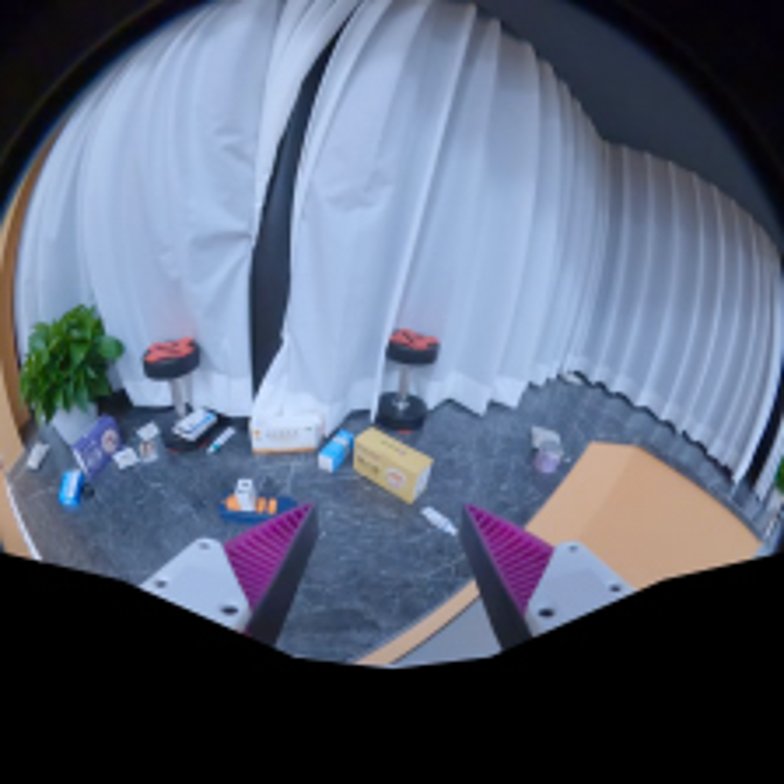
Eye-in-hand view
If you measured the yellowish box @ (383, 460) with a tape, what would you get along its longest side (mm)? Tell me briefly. The physical length of the yellowish box @ (383, 460) comes to roughly 176 millimetres.
